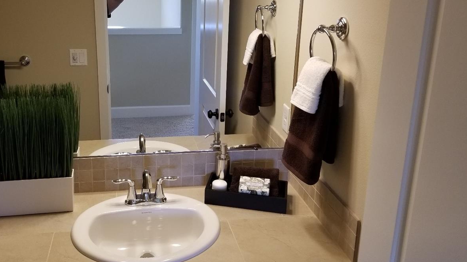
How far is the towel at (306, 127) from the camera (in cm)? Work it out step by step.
Edges: (331, 70), (304, 182)
Real span ~ 39.0 cm
Apparent span = sqrt((331 - 304)**2 + (182 - 70)**2) = 115 px
Focal length ~ 450 px
Distance from the camera = focal length * real span / apparent span = 450 * 39.0 / 115 = 152.6 cm
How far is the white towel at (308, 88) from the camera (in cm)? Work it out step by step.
Edges: (319, 57), (301, 109)
Real span ~ 17.9 cm
Apparent span = sqrt((319 - 301)**2 + (109 - 57)**2) = 55 px
Distance from the camera = focal length * real span / apparent span = 450 * 17.9 / 55 = 146.5 cm
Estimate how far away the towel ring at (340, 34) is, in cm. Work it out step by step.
Edges: (348, 22), (331, 66)
Real span ~ 14.9 cm
Apparent span = sqrt((348 - 331)**2 + (66 - 22)**2) = 47 px
Distance from the camera = focal length * real span / apparent span = 450 * 14.9 / 47 = 142.7 cm
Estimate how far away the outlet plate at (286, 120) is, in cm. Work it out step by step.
Edges: (287, 104), (285, 132)
Real span ~ 12.1 cm
Apparent span = sqrt((287 - 285)**2 + (132 - 104)**2) = 28 px
Distance from the camera = focal length * real span / apparent span = 450 * 12.1 / 28 = 194.5 cm
